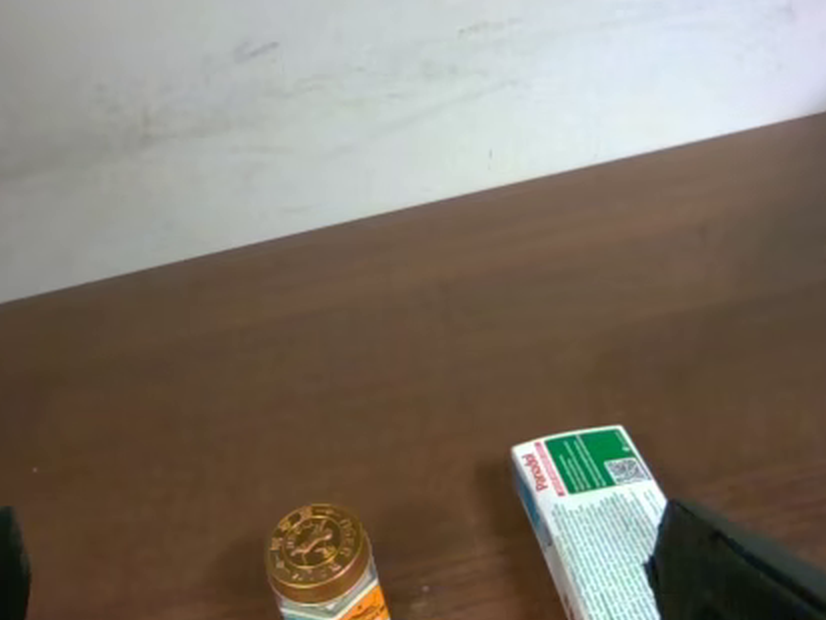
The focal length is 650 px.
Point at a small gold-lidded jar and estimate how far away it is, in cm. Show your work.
Position in the image: (325, 579)
Endpoints: (277, 595), (374, 570)
Size in pixels = √((374 - 277)² + (595 - 570)²) = 100 px
Real size ≈ 3.7 cm
Depth = focal length × real size / size in pixels = 650 × 3.7 / 100 = 24.1 cm
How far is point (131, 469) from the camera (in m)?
0.39
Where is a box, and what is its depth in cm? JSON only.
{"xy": [587, 485], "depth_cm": 26.7}
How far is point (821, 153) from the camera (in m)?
0.54
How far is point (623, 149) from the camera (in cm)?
61.7
